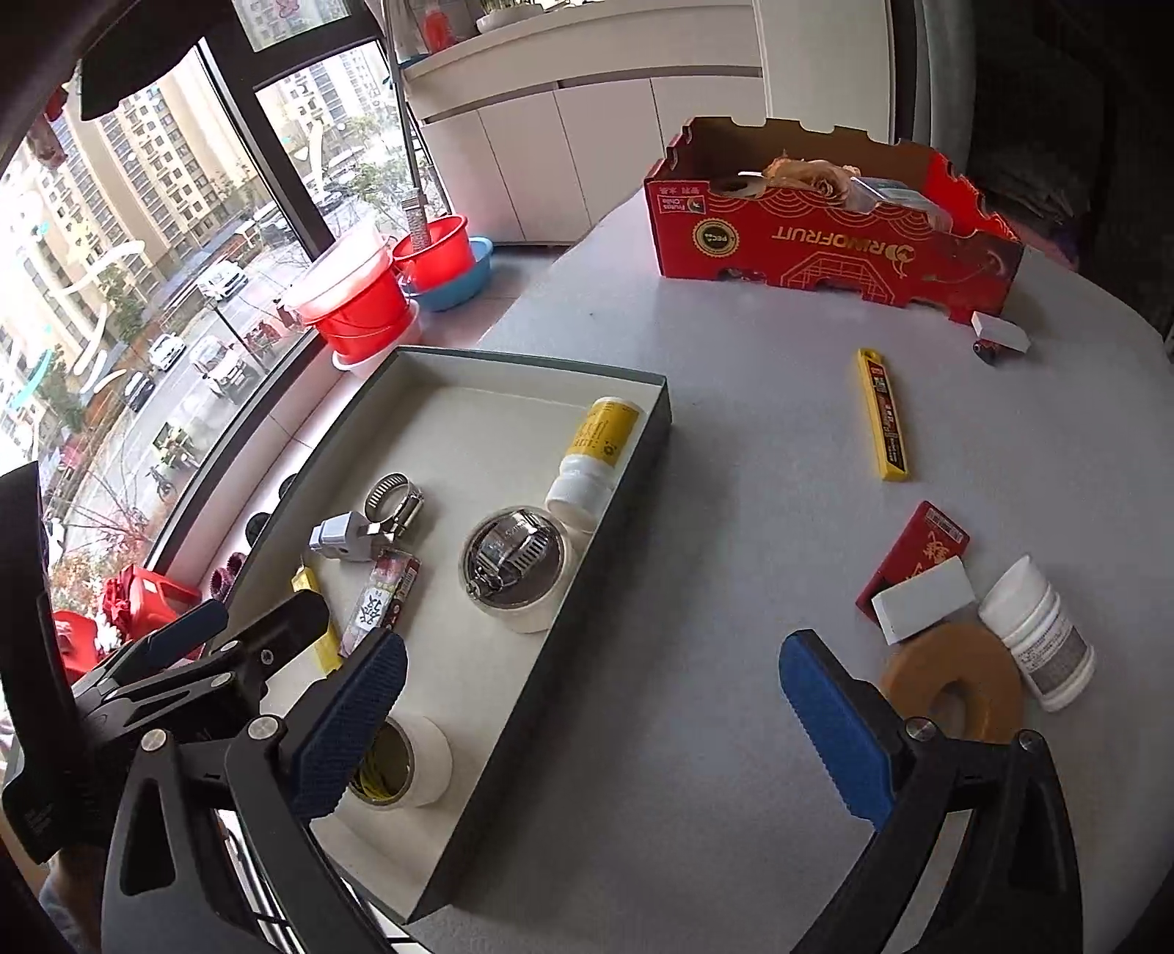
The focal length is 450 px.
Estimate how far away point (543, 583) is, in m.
0.182
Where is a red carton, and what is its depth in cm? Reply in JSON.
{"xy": [780, 236], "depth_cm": 26.1}
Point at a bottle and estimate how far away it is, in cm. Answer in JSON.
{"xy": [577, 498], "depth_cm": 19.5}
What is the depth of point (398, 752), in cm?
17.8
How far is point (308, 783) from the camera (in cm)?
5.8
